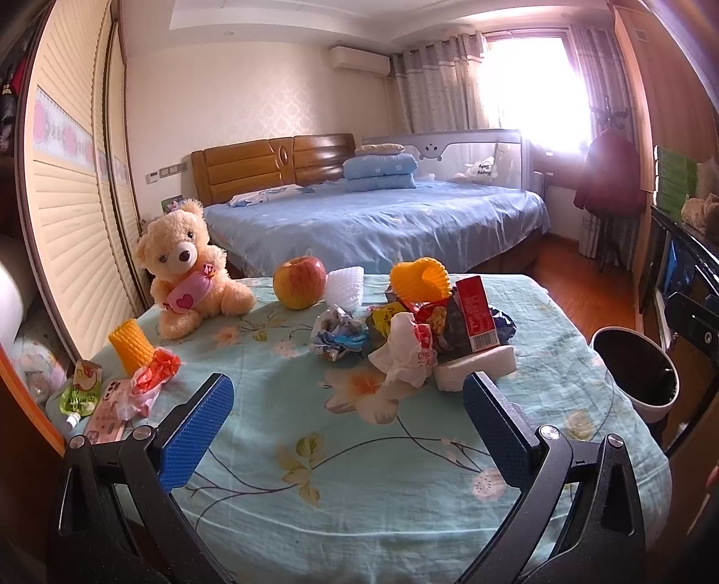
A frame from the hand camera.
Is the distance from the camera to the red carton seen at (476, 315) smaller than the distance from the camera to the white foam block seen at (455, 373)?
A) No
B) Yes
A
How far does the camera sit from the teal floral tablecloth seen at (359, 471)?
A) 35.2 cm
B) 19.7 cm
B
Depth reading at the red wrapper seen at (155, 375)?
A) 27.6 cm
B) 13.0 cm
A
